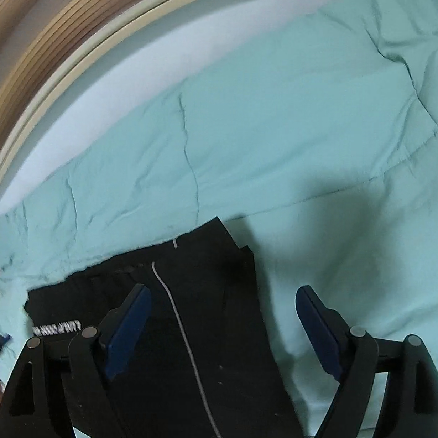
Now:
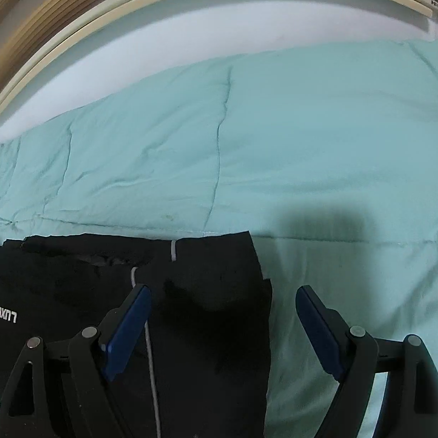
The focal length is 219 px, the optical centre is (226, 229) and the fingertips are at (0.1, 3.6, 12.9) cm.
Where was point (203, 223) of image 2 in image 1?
[195, 223]
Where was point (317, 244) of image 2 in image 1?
[280, 210]
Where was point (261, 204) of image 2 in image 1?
[234, 195]
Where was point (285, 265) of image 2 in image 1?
[258, 234]
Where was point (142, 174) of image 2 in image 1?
[140, 202]
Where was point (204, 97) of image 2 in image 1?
[168, 126]
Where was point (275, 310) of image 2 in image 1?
[260, 269]
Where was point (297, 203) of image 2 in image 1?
[261, 184]
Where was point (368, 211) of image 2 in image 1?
[316, 171]
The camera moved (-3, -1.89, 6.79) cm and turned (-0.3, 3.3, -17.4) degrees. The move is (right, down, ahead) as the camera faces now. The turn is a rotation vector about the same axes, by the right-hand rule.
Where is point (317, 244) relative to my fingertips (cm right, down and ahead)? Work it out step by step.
In image 1: (280, 210)
Lens distortion: small
Corrected for the turn = (280, 210) rotated by (0.3, -3.3, 17.4) degrees = (270, 224)
Disparity in x = 270 - 317 = -47 px
Pixels from centre = 270 - 226 = 44 px
Depth = (focal length · move right - pixels from centre · move ahead) / disparity = (219 · (-3) - 44 · 6.79) / (-47) = (-657 - 298.76) / (-47) = -955.76 / (-47) = 20.3 cm
Right of the camera ≈ 9.0 cm
Down from the camera ≈ 1.5 cm
Offset = (right, down, depth) - fingertips = (9.0, 1.5, 20.3) - (0.1, 3.6, 12.9) = (8.9, -2.1, 7.4) cm
Between the fingers? no
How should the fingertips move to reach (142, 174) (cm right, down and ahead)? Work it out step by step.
In image 1: (140, 202)
Lens distortion: small
Corrected for the turn = (140, 202) rotated by (0.3, -3.3, 17.4) degrees = (138, 173)
Disparity in x = 138 - 142 = -4 px, too small to triangulate
Depth ≈ 29.3 cm
Right of the camera ≈ -12.1 cm
Down from the camera ≈ -7.9 cm
Offset = (right, down, depth) - fingertips = (-12.1, -7.9, 29.3) - (0.1, 3.6, 12.9) = (-12.2, -11.5, 16.4) cm
Between the fingers? no
